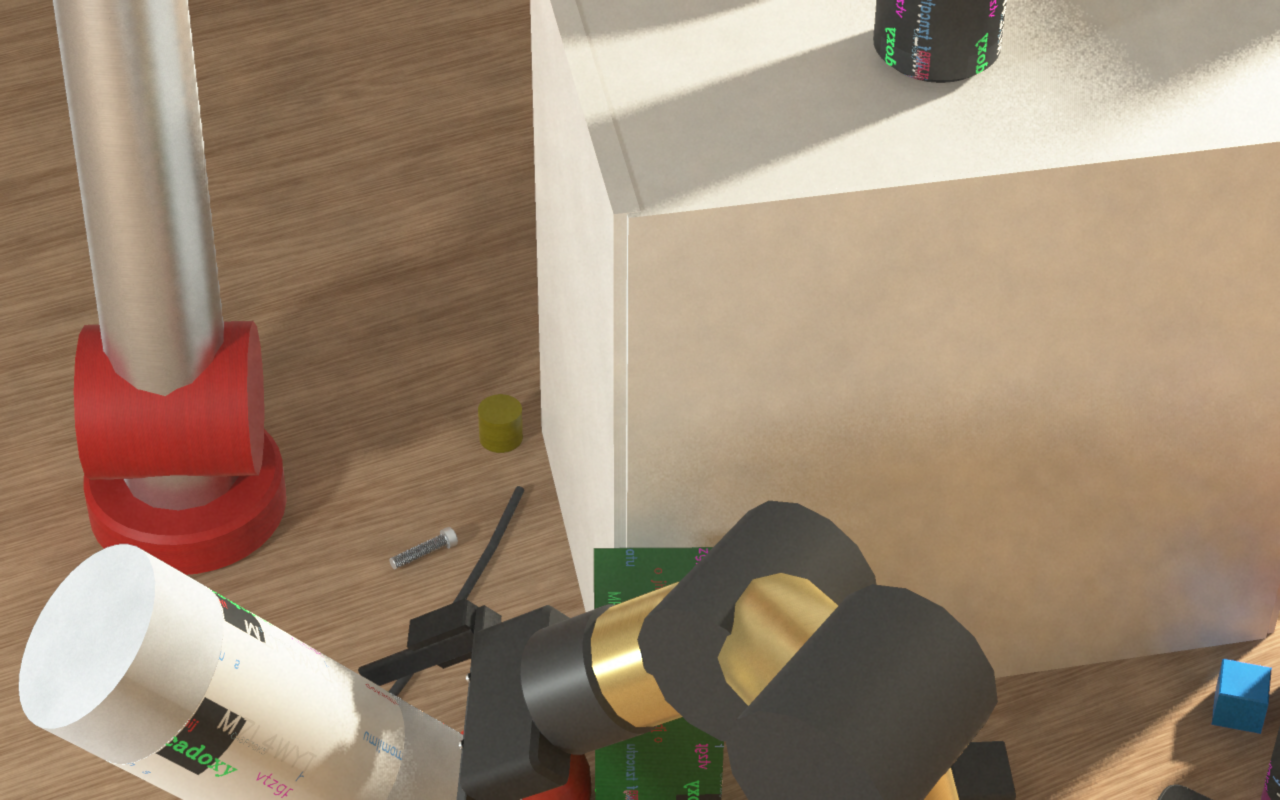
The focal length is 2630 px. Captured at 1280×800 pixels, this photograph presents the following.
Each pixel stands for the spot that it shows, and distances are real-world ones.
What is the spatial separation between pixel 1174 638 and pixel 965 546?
0.575ft

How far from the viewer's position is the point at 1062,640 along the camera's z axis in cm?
155.6

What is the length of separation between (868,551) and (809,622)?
45.7cm

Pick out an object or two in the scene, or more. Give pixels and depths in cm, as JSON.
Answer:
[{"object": "block", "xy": [1241, 696], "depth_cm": 152.0}, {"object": "cylinder", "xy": [500, 423], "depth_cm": 168.8}]

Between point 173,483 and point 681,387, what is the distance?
0.395 metres

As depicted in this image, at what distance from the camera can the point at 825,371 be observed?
136.9cm

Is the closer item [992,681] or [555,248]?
[992,681]

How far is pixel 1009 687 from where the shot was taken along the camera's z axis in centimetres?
156.2

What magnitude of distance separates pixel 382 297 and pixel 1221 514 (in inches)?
24.14

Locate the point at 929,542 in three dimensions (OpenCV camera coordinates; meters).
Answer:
(0.162, 0.080, 1.474)

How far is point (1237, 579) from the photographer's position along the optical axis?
5.081 ft

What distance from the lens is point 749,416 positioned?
1380 millimetres

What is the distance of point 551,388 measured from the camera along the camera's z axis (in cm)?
163.4

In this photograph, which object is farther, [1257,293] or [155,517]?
[155,517]

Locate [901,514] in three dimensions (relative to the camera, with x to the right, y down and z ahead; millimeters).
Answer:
(144, 63, 1454)

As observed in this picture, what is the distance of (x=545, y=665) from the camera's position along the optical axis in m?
1.139

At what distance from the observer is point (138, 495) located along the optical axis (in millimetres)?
1621

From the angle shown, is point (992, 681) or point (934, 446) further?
point (934, 446)
